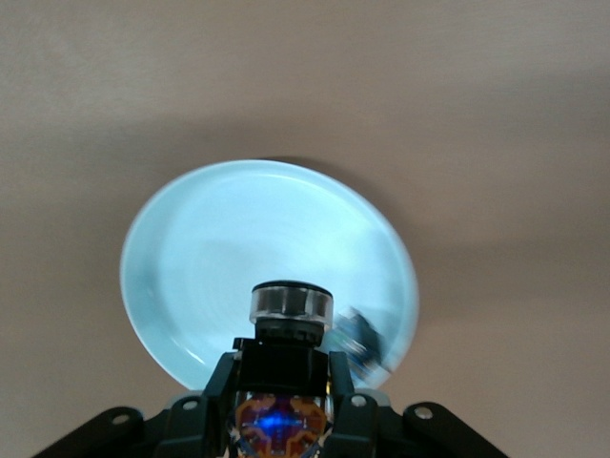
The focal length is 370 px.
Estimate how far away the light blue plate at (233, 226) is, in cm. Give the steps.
Real size ≈ 18.2 cm
Opposite edges: (121, 275), (413, 272)
Apparent size = √((413 − 121)² + (275 − 272)²) = 292 px
Depth = focal length × real size ÷ apparent size = 370 × 18.2 ÷ 292 = 23.1 cm
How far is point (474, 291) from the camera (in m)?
0.24
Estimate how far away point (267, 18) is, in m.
0.19
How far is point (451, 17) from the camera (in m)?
0.18
